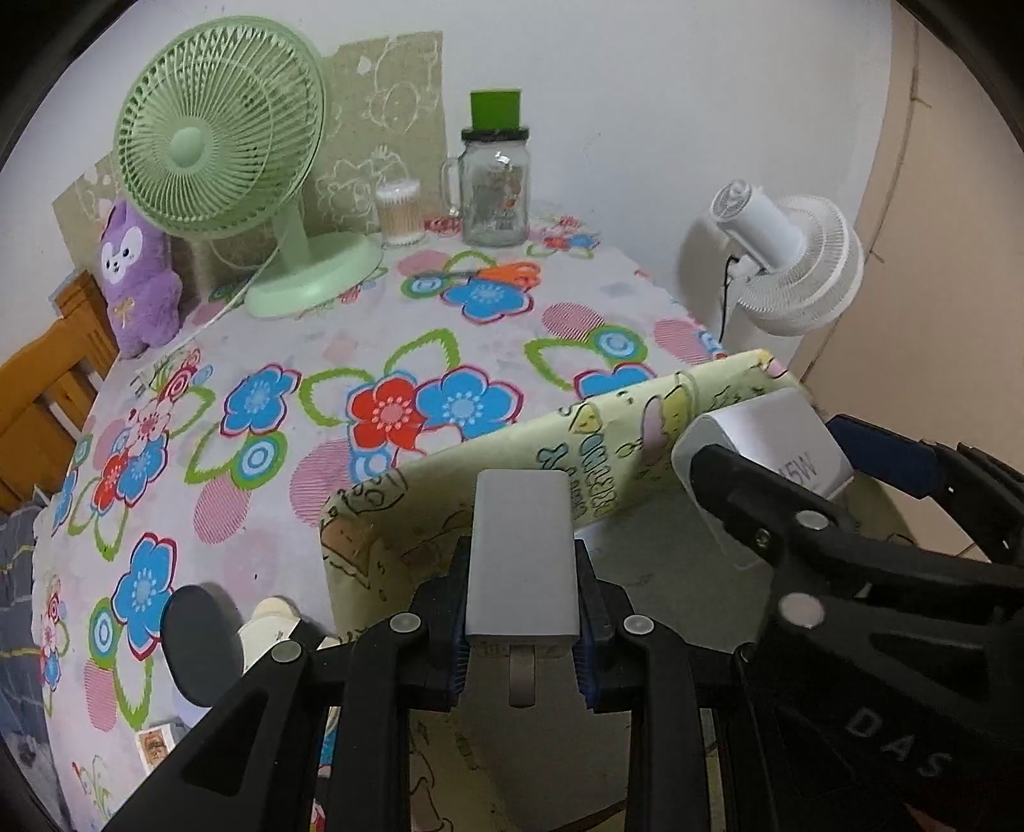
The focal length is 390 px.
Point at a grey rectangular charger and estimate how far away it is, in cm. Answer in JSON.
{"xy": [522, 551], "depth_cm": 9.1}
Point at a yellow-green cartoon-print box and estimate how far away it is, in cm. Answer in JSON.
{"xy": [576, 442], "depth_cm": 13.5}
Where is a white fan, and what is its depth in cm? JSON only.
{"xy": [794, 263], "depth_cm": 47.1}
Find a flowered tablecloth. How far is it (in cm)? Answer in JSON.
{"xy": [290, 326], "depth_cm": 32.5}
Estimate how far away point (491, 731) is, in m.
0.14
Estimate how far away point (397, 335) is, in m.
0.31
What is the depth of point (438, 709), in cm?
6.4
